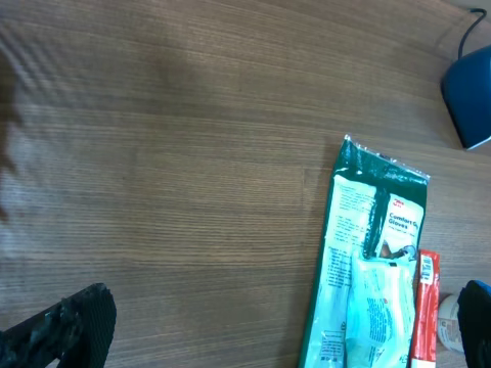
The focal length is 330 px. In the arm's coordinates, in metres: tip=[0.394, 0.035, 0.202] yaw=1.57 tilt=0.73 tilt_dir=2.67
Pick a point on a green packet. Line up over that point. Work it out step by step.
Green packet: pixel (378, 188)
Where the gripper would land: (191, 263)
Gap right in the image ~ 0.197 m
Gap up in the image ~ 0.080 m
Image right, in the arm's axes = (cos(yaw), sin(yaw)) = (cos(1.57), sin(1.57)) = (0.001, 1.000)
Image up, in the arm's axes = (-sin(yaw), cos(yaw)) = (-1.000, 0.001)
Move = gap right * image right + gap up * image up = 0.197 * (0.001, 1.000) + 0.080 * (-1.000, 0.001) = (-0.080, 0.197) m
Goal = tip + move = (0.394, 0.035) + (-0.080, 0.197) = (0.314, 0.232) m
Length of the move = sqrt((-0.080)**2 + 0.197**2) = 0.213 m
Lined up to begin with (within 0.02 m)? 0.213 >= 0.02, so no
